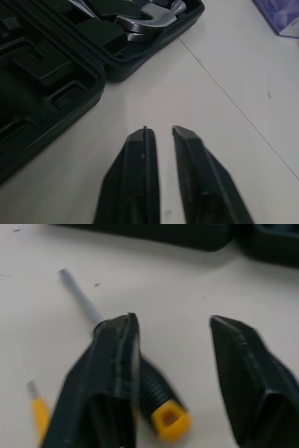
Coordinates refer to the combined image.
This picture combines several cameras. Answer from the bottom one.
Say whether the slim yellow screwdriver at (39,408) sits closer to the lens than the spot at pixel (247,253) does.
yes
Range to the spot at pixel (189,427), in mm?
132 millimetres from the camera.
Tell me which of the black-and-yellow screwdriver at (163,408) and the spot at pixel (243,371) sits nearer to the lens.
It looks like the spot at pixel (243,371) is nearer.
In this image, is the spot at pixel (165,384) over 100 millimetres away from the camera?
yes
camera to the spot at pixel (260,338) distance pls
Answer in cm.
Approximately 7.1 centimetres.
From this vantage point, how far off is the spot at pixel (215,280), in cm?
The camera is 18.5 centimetres from the spot at pixel (215,280).
